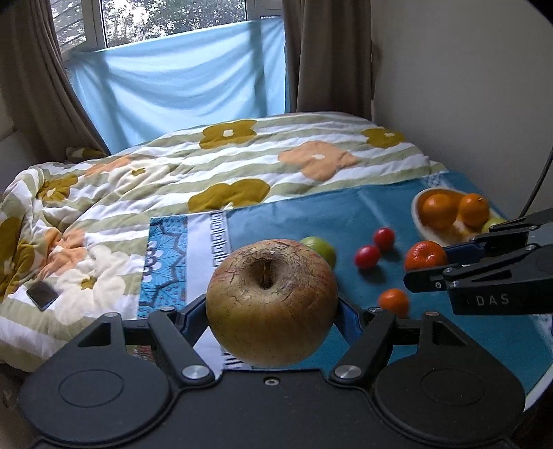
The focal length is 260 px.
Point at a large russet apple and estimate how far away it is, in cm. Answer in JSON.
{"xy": [271, 299], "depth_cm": 11.1}
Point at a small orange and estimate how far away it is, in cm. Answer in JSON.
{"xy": [394, 299], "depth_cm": 24.8}
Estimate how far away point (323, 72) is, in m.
1.250
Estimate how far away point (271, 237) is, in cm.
37.0
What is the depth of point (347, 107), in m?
1.435
